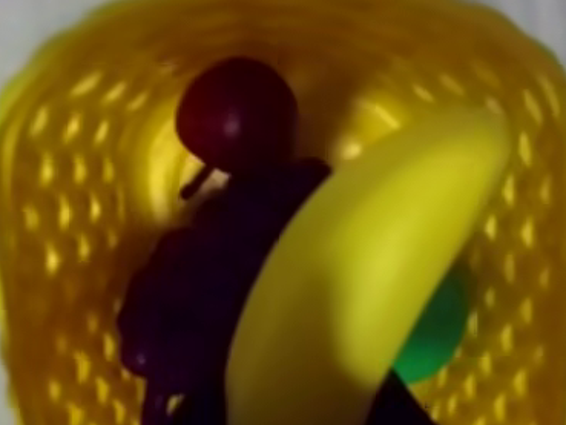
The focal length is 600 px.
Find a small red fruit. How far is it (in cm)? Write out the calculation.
Pixel: (236, 111)
Opposite edges: (180, 138), (292, 96)
Size in pixels = sqrt((292 - 180)**2 + (138 - 96)**2) = 120 px
Real size ~ 4.5 cm
Depth = focal length * real size / size in pixels = 600 * 4.5 / 120 = 22.5 cm
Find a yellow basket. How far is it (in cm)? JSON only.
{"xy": [48, 166], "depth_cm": 17.4}
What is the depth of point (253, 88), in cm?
21.1
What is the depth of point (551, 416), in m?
0.195
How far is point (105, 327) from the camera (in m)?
0.211
